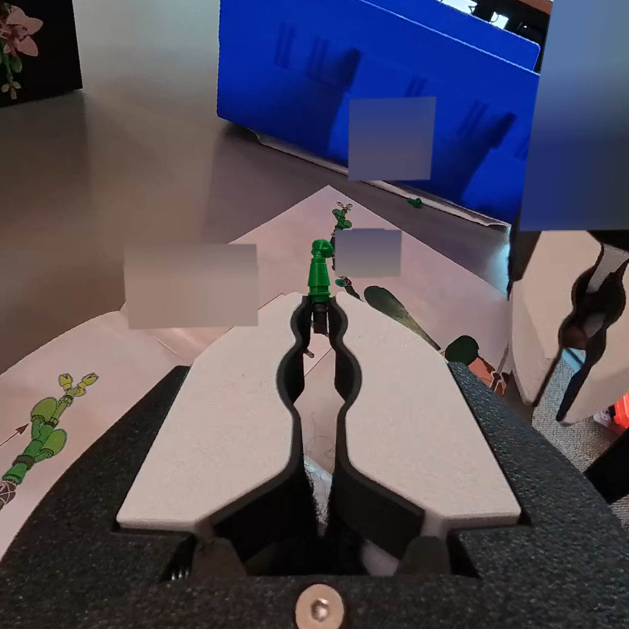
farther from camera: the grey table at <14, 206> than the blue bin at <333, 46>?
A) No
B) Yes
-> A
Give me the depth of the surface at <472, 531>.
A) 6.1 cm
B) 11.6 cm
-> A
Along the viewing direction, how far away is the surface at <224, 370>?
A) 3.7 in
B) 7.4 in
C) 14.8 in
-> A
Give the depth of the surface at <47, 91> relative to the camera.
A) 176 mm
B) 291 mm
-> B
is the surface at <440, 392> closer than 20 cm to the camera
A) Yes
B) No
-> A
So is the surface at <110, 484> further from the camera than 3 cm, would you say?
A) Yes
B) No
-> A
